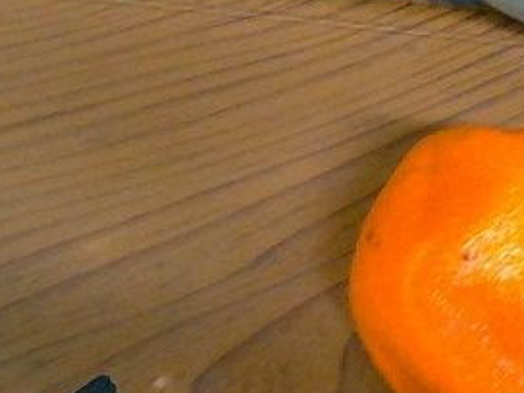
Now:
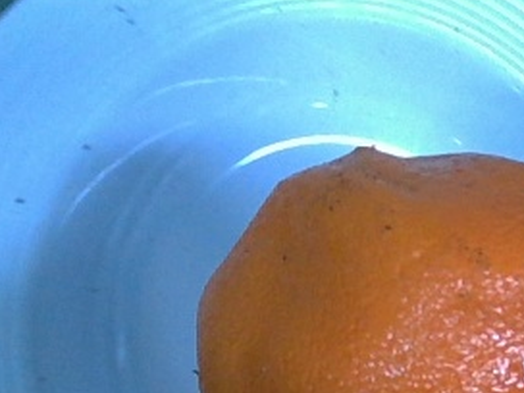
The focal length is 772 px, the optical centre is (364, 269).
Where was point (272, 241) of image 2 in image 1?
moved
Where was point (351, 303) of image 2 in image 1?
moved
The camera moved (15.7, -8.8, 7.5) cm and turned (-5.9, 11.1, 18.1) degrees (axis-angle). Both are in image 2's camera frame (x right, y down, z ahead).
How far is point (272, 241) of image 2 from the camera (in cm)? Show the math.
Match in image 1: it moved, so can't triangulate
Estimated depth ≈ 8.8 cm
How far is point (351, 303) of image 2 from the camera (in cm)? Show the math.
Match in image 1: it moved, so can't triangulate
Estimated depth ≈ 7.7 cm
